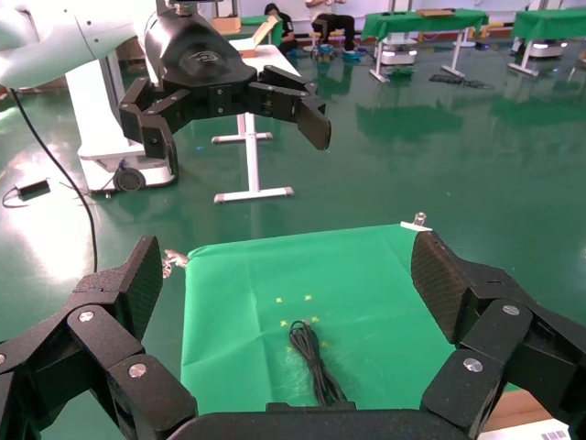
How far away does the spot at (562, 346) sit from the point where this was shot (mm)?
97 millimetres from the camera.
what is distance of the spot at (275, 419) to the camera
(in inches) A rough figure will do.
That's 3 inches.
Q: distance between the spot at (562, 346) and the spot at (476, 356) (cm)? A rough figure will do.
Approximately 3 centimetres.
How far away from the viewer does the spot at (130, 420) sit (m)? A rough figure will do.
The camera is 0.08 metres from the spot at (130, 420).
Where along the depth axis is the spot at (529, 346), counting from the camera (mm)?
99 millimetres, roughly.
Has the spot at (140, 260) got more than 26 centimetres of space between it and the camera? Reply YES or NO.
NO.
